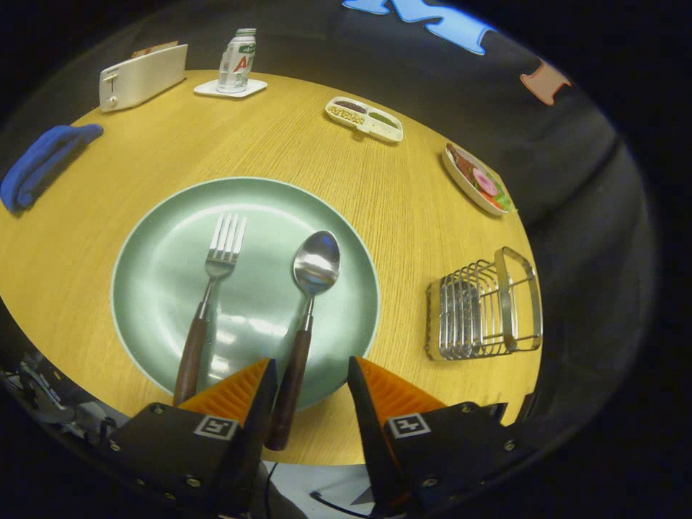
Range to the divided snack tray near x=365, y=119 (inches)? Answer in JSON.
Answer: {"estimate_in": 15}
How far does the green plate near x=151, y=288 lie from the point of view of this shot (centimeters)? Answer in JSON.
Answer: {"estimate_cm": 13}
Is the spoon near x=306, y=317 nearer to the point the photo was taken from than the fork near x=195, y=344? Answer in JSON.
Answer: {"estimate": false}
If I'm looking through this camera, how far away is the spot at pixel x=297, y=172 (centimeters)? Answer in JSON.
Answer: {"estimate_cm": 26}
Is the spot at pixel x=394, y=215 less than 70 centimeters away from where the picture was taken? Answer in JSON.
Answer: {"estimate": true}
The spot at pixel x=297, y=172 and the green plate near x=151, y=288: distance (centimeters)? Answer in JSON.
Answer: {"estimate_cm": 21}
